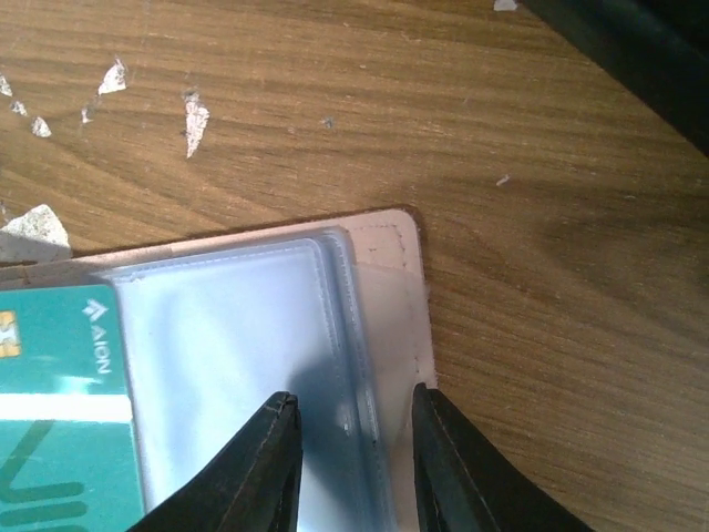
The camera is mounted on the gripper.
Operator: For this image, determine the depth of the spot at (343, 173). I need it in meters. Answer in JSON.
Robot: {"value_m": 0.096}
Operator: Camera-to-spot at (684, 203) range (meters)? Answer in JSON.
Robot: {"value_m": 0.082}
Operator: Need depth of the spot at (235, 224) from the camera. I need it in meters. Answer in JSON.
Robot: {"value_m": 0.103}
Operator: Checking: how far is the spot at (142, 193) from my camera right now (meters)? Answer in JSON.
Robot: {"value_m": 0.107}
Operator: Camera-to-spot at (54, 65) range (meters)? Answer in JSON.
Robot: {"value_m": 0.108}
Operator: Between the spot at (343, 173) and the spot at (54, 65), what's the distance (meters)? Answer in JSON.
Robot: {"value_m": 0.080}
Operator: Tell me the distance from the camera to the spot at (151, 389). I need it in meters. Answer in JSON.
Robot: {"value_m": 0.111}
